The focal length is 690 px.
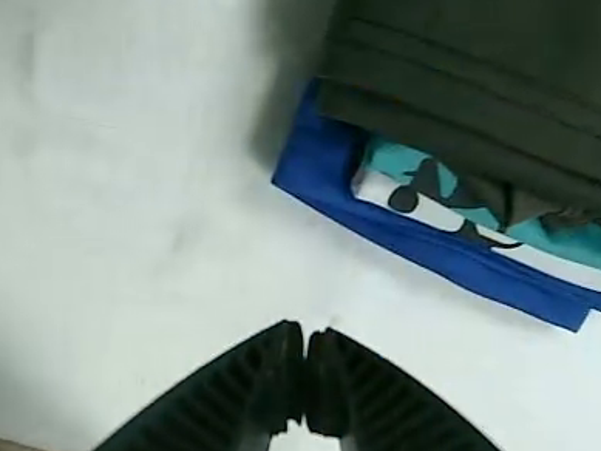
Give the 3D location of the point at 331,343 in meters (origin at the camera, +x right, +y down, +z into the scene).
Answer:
(0.006, 0.022, 0.129)

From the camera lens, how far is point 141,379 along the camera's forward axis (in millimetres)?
252

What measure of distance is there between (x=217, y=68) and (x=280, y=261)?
0.070 meters

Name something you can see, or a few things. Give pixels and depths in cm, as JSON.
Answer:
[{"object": "blue shirt", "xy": [342, 186], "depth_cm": 22.8}, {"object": "folded dark green shirt", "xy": [581, 23], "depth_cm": 17.9}]

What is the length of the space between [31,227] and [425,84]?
0.457 ft

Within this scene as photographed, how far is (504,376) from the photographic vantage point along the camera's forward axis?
27.0 centimetres

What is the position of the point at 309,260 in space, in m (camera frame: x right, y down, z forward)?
(0.003, 0.013, 0.253)

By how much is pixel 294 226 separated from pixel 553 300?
0.099 m

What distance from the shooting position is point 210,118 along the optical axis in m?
0.241

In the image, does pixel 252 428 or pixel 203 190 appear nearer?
pixel 252 428

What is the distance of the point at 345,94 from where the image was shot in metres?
0.200

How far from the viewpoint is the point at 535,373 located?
0.892 feet

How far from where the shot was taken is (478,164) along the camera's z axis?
0.191 m

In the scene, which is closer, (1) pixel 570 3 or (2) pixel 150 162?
(1) pixel 570 3

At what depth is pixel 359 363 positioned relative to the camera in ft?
0.399

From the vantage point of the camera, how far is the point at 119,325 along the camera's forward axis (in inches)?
9.78

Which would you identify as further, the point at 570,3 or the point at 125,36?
the point at 125,36

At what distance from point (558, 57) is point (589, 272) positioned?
0.258ft
